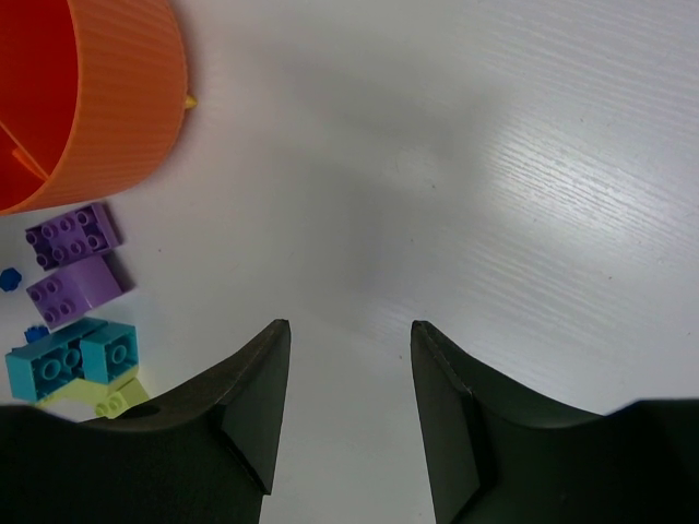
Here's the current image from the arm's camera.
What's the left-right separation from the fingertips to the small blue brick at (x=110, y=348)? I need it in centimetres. 16.9 centimetres to the left
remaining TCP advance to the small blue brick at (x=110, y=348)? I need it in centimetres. 7.3 centimetres
